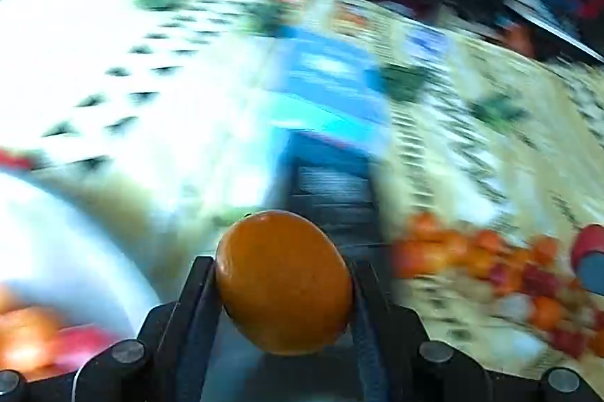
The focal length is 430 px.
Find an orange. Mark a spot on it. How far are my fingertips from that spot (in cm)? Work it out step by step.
Where the fingertips would meet: pixel (287, 274), depth ≈ 13.1 cm
Orange: pixel (283, 281), depth ≈ 10.2 cm
Ahead = object depth - fingertip depth = 10.2 - 13.1 = -2.9 cm
Right of the fingertips ≈ -0.1 cm
Down from the fingertips ≈ -0.6 cm
Total distance = sqrt(ahead^2 + right^2 + down^2) = sqrt((-2.9)^2 + (-0.1)^2 + (-0.6)^2) = 3.0 cm
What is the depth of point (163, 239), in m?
0.333
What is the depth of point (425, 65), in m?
1.019
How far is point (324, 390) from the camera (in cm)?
15.7
